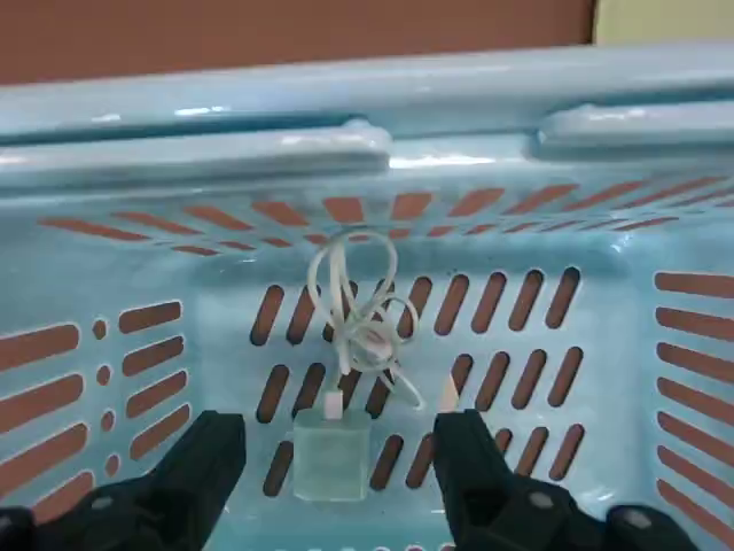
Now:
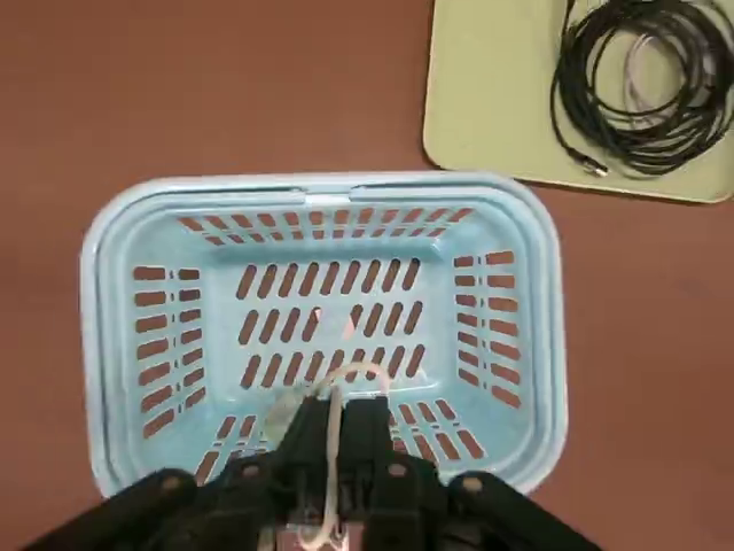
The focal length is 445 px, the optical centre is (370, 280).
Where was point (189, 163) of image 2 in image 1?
hidden
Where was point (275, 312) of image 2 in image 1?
[319, 368]
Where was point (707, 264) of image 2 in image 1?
out of view
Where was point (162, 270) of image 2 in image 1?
[65, 328]
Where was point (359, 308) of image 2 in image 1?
[467, 360]
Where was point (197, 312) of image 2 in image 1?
[181, 378]
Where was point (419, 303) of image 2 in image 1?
[576, 351]
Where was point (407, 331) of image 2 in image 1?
[554, 400]
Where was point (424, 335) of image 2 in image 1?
[585, 408]
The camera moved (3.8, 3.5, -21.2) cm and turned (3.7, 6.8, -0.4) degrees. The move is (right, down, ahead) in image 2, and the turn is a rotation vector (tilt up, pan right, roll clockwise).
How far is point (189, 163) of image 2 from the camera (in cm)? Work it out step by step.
Match in image 1: hidden, so can't triangulate
Depth ≈ 45.7 cm
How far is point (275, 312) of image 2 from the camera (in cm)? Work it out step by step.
Match in image 1: (319, 368)
Lens distortion: small
Corrected for the turn = (319, 368) rotated by (-3.7, -6.8, 0.4) degrees = (263, 400)
Shift in y = 400 − 312 = 88 px
Pixels from centre = 400 − 280 = 120 px
Depth = (focal length × move down − pixels from centre × move ahead) / shift = (445 × 3.5 − 120 × (-21.2)) / 88 = (1557.5 − (-2544)) / 88 = 4101.5 / 88 = 46.6 cm
